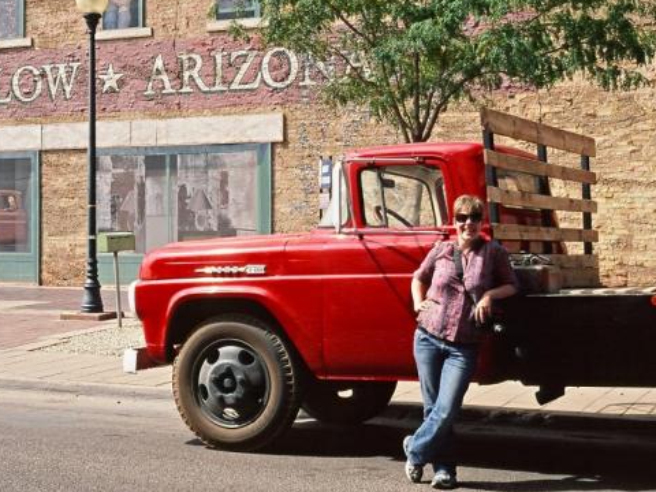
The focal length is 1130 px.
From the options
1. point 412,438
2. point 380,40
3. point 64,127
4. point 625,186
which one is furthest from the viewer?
point 64,127

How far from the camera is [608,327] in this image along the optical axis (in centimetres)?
632

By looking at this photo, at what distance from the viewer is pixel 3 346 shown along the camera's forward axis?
12.9 meters

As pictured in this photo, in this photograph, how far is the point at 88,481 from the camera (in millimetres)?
6360

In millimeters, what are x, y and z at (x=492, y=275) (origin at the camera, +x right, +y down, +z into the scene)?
(914, 163, 6312)

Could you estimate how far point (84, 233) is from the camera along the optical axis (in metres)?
21.9

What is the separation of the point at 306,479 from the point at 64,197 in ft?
54.0

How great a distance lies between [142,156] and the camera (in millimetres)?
21534

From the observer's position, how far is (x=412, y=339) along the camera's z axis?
6911 millimetres

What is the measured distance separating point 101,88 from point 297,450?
1546 cm

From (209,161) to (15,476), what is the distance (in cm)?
1488

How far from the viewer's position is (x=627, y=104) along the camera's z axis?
18694 mm

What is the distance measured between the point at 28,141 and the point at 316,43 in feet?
37.7

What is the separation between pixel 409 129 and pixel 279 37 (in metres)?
1.75

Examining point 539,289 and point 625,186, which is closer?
point 539,289

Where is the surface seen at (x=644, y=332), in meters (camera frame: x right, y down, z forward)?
(1.73, 0.48, 6.26)

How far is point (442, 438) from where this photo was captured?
634 centimetres

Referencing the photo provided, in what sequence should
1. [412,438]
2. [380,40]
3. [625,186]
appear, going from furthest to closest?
1. [625,186]
2. [380,40]
3. [412,438]

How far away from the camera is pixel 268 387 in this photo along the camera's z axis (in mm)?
7337

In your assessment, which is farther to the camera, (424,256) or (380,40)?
(380,40)

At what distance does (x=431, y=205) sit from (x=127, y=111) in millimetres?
15350

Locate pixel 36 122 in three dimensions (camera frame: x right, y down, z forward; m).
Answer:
(-5.83, -2.47, 22.40)
